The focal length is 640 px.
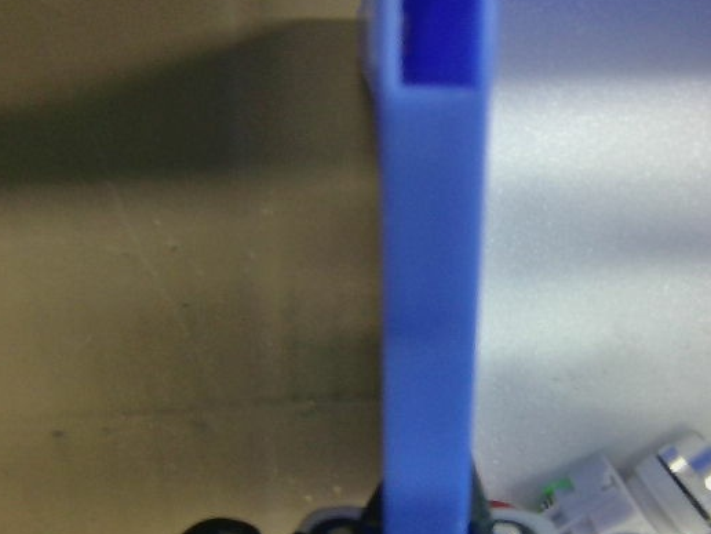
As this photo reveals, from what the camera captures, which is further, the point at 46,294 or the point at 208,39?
the point at 46,294

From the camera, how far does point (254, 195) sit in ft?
0.823

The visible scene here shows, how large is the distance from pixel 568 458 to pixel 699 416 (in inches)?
2.71

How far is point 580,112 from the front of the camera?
0.251 metres

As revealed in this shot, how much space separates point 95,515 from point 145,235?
0.463 feet

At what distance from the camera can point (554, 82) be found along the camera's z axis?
0.246 metres

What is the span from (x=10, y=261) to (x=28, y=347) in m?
0.037

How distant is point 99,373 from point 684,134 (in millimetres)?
262

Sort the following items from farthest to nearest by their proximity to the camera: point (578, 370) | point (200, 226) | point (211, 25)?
point (578, 370) → point (200, 226) → point (211, 25)

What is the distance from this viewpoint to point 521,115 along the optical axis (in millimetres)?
249

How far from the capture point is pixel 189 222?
25.2cm

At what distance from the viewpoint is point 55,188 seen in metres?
0.241

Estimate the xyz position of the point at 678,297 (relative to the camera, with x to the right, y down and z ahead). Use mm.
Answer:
(147, 14, 287)

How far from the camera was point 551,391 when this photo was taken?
29.7 cm

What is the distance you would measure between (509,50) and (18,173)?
188 millimetres

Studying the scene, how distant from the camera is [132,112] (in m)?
0.235

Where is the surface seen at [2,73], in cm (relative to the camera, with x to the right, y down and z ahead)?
(-12.3, -6.7, 22.5)

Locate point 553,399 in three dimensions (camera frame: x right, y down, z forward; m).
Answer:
(0.094, 0.063, 0.299)

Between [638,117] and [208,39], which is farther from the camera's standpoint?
[638,117]

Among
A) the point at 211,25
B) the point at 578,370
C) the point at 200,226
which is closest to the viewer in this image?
the point at 211,25

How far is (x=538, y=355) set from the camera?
0.949 feet

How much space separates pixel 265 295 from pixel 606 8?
173 mm
